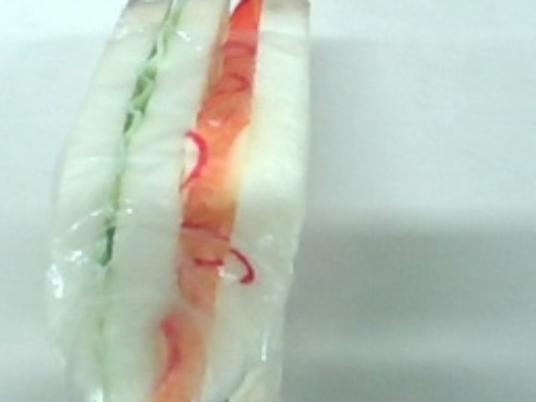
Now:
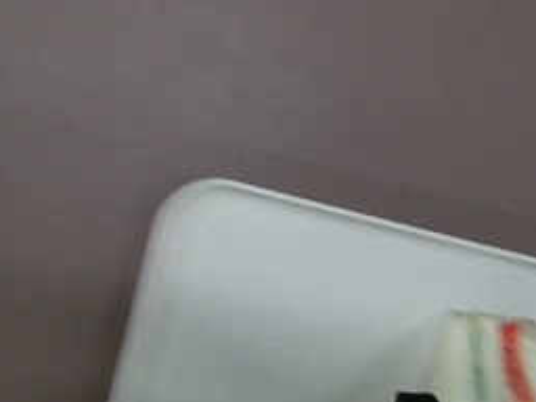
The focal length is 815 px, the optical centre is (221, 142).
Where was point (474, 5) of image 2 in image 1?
out of view
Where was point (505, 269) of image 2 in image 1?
out of view
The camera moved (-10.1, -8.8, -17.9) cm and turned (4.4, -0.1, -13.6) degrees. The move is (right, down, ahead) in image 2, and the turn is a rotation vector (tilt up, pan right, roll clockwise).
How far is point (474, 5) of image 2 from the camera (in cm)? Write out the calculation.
Same point in image 1: out of view, so can't triangulate
Estimated depth ≈ 44.7 cm
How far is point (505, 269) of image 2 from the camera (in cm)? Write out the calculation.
Same point in image 1: out of view, so can't triangulate
Estimated depth ≈ 43.8 cm
